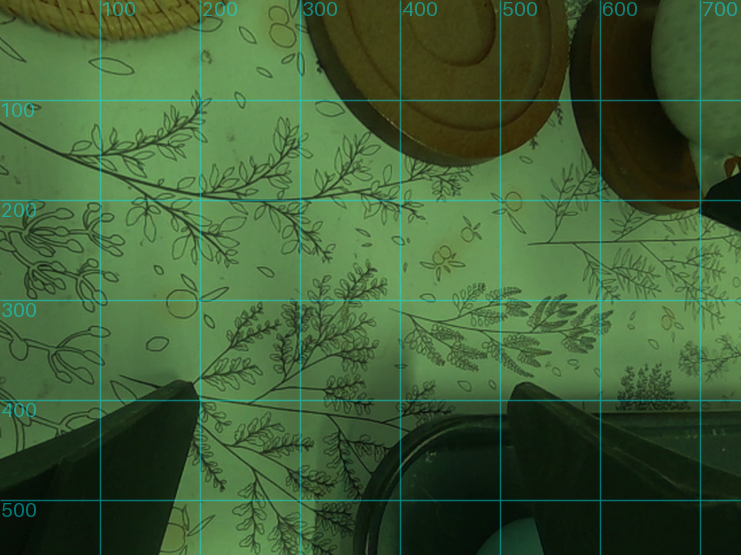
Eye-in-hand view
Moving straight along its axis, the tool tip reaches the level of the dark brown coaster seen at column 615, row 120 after 5.0 in.
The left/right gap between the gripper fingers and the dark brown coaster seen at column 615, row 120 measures 4.4 in right.
